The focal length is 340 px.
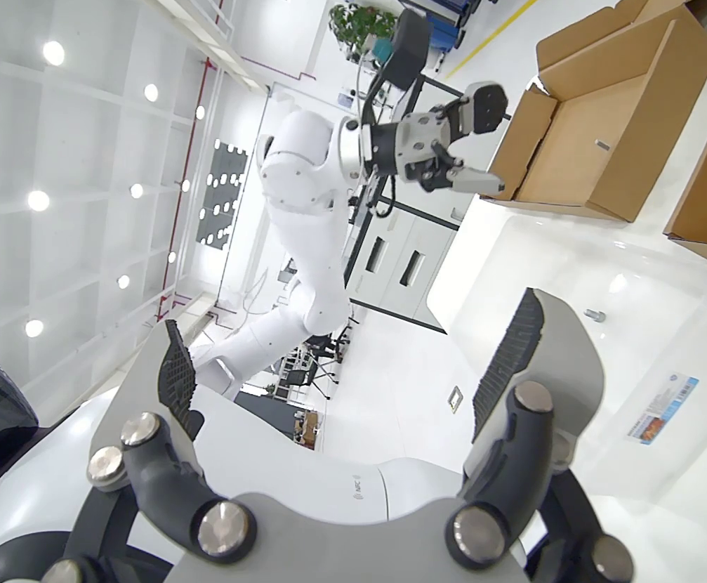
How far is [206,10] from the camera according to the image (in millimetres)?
4400

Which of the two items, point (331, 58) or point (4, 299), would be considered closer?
point (4, 299)

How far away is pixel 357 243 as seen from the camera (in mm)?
1061

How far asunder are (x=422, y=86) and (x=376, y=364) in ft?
9.514

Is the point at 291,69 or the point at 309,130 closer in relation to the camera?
the point at 309,130

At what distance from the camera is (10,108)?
273.5cm

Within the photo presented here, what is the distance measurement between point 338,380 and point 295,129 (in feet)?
14.159

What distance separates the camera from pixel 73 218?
379.2 centimetres

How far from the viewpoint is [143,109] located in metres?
4.188

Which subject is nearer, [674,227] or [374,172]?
[674,227]

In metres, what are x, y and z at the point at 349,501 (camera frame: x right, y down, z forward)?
(-0.008, 0.258, 0.397)

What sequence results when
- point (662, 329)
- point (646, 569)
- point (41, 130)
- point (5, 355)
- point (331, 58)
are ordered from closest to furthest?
point (646, 569)
point (662, 329)
point (41, 130)
point (5, 355)
point (331, 58)

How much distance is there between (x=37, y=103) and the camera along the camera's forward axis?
116.38 inches

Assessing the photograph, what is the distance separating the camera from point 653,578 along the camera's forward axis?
0.235m

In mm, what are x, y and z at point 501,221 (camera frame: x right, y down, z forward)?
(291, -138, 671)

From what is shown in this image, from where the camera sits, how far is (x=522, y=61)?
246.2 cm

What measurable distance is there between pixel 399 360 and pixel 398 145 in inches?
110.72

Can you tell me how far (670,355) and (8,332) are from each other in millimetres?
5043

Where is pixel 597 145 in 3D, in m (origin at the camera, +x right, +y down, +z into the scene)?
(0.354, -0.213, 0.475)

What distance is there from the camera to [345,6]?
14.923ft

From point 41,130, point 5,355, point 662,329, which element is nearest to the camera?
point 662,329

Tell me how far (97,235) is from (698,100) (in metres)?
5.339

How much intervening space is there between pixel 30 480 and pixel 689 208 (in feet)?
2.146
